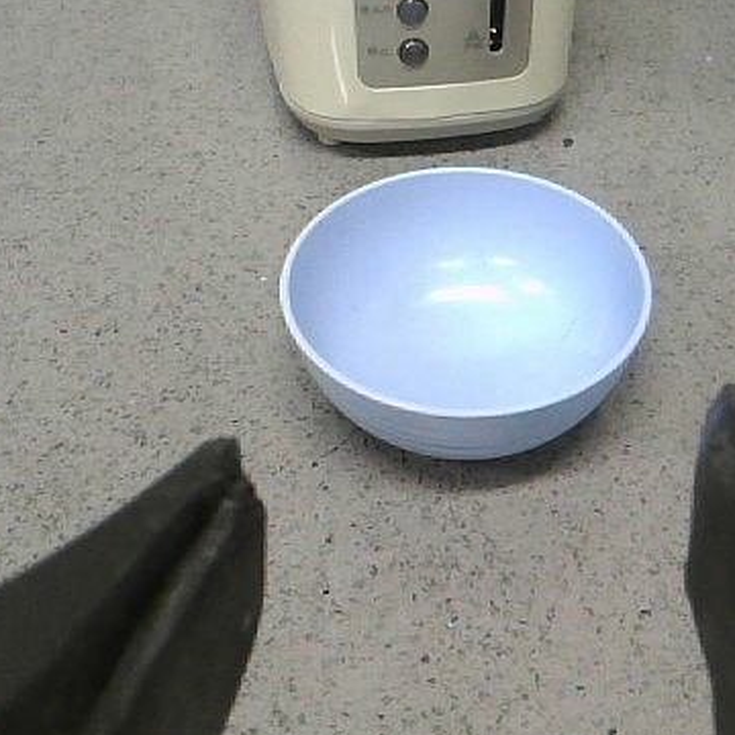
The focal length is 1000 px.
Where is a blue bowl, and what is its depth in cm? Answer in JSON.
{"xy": [466, 305], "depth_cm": 41.3}
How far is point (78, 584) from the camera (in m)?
0.080
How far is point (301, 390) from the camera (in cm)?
39.1
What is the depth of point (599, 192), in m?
0.492
